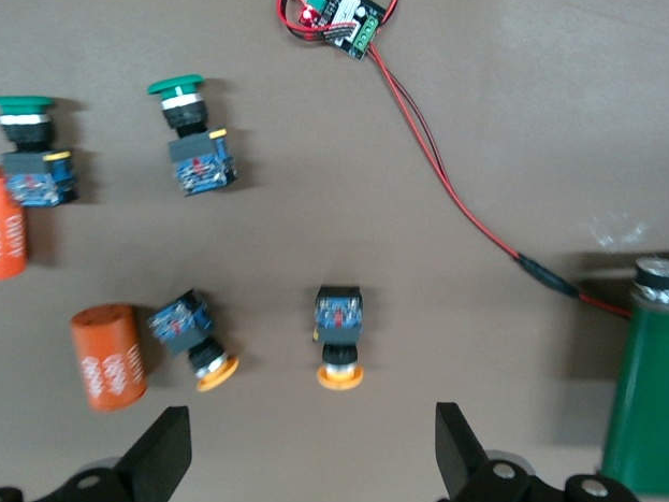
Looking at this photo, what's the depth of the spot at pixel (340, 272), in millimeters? The camera is 340 millimeters from the spot at pixel (340, 272).
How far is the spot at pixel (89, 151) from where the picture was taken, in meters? 0.327 meters or so.
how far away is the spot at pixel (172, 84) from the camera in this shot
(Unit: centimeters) Around 27.7 centimeters.
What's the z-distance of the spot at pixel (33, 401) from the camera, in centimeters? 40.4 centimeters, roughly.
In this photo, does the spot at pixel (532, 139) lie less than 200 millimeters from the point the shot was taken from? no
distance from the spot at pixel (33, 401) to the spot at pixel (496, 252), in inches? The distance is about 17.8 inches.
